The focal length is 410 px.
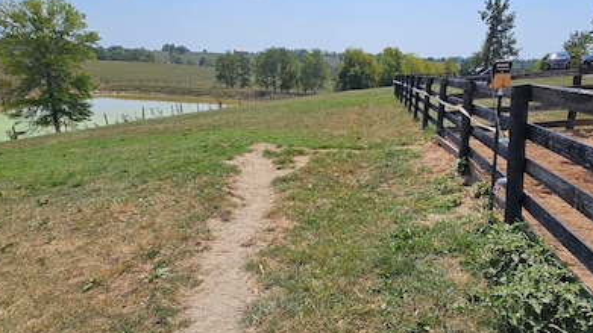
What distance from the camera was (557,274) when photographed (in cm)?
273

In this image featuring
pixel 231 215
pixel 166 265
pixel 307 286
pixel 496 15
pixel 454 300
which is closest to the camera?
pixel 454 300

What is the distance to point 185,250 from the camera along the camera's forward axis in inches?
190

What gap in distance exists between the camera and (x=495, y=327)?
264cm

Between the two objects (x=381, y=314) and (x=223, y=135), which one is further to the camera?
(x=223, y=135)

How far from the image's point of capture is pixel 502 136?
447cm

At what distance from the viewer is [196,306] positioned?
371 cm

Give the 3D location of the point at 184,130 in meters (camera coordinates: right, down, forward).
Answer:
(-4.25, -1.39, 16.40)

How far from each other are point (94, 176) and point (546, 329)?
27.4 feet

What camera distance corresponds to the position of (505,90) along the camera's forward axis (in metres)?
4.66

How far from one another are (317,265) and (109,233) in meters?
2.96

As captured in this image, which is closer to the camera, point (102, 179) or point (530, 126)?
point (530, 126)

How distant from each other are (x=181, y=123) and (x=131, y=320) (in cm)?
1724

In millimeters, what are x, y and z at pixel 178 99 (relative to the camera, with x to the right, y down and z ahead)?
(-20784, -12170, 76136)

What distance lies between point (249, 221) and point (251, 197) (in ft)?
3.35

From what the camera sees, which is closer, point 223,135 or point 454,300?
point 454,300

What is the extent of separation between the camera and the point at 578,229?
3.77m

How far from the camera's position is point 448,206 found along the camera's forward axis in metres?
4.82

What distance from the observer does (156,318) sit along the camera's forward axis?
140 inches

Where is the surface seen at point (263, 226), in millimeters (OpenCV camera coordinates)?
(-406, 789, 5423)

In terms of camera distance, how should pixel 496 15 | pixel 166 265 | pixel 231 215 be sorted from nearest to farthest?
pixel 166 265 < pixel 231 215 < pixel 496 15

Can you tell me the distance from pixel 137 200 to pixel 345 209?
330 centimetres

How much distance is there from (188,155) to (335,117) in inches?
323
